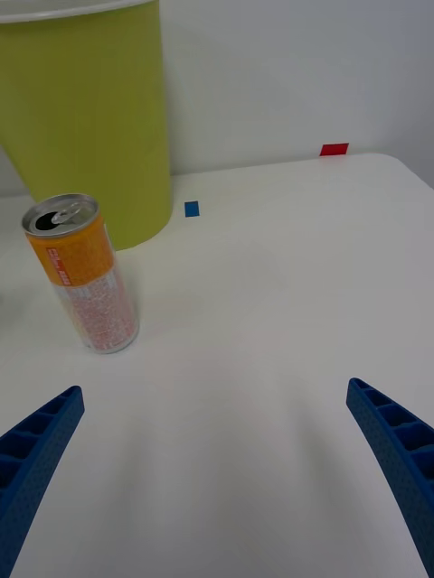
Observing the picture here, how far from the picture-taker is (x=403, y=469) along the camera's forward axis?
0.316 feet

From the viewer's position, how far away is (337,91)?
504 mm

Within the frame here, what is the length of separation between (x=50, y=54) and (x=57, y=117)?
1.93 inches

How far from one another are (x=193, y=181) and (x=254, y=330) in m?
0.296

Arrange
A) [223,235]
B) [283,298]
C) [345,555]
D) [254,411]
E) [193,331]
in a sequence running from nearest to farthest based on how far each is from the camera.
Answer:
[345,555] < [254,411] < [193,331] < [283,298] < [223,235]

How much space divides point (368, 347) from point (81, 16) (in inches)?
13.49

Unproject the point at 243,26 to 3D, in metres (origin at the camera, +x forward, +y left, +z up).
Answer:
(0.432, -0.034, 0.325)

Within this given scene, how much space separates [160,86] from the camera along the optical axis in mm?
350

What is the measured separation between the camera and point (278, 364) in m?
0.301

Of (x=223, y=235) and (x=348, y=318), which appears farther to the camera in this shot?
(x=223, y=235)

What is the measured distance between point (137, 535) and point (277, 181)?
45.5 centimetres

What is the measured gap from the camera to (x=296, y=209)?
0.466m

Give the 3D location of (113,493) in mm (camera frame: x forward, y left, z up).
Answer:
(237, 69, -138)

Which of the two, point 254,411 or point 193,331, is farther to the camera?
point 193,331

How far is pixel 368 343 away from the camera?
12.24 inches

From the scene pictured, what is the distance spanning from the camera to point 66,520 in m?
0.227

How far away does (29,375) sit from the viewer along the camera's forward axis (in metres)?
0.307

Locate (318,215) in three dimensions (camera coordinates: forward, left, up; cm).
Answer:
(45.5, -13.2, 9.6)

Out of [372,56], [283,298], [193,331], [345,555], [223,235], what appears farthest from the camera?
[372,56]

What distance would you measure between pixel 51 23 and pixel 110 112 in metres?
0.075

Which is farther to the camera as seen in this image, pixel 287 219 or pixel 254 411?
pixel 287 219

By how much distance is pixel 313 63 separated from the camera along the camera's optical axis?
0.473 meters

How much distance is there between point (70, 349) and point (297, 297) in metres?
0.222
